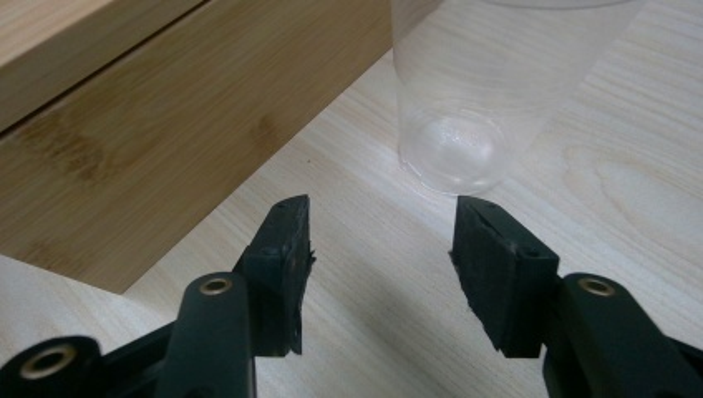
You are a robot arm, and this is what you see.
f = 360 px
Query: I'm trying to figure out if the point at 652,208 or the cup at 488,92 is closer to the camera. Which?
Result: The cup at 488,92
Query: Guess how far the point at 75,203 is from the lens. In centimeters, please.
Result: About 10.3 centimeters
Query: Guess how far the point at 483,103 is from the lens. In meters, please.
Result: About 0.097 meters
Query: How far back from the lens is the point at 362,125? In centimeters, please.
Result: About 17.2 centimeters
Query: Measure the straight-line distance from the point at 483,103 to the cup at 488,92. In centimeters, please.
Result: About 0.5 centimeters
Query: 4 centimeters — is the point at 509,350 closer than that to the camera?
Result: No
